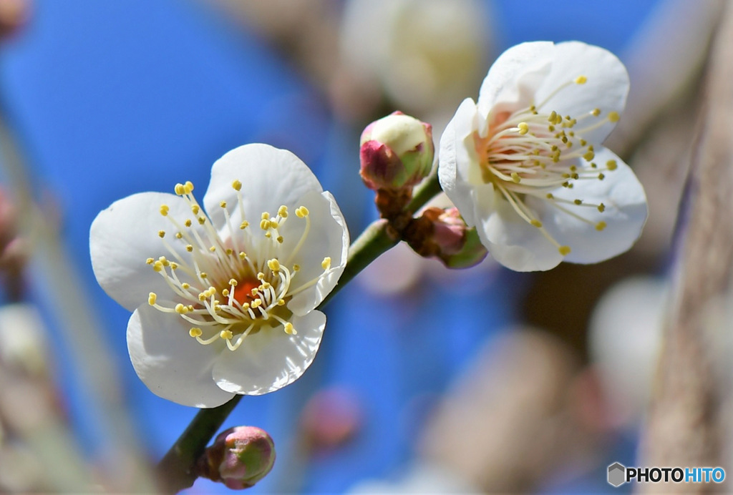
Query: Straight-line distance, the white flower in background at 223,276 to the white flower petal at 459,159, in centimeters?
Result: About 2.5 cm.
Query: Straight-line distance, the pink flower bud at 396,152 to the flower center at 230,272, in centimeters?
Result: About 2.0 cm.
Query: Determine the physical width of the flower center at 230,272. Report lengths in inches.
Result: About 0.6 in.
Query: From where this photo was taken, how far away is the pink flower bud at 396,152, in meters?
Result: About 0.090 m.
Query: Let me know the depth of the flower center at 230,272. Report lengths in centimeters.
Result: About 9.5 cm.
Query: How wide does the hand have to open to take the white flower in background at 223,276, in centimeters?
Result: About 2.4 cm.
